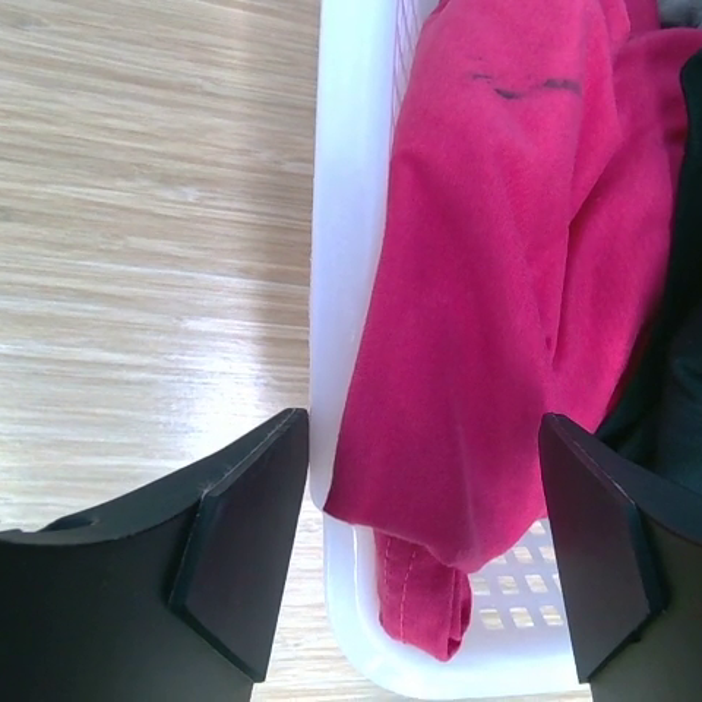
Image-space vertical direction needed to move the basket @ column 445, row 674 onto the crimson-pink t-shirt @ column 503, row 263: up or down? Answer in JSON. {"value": "up"}
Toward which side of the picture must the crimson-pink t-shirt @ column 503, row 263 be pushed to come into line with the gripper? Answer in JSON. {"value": "left"}
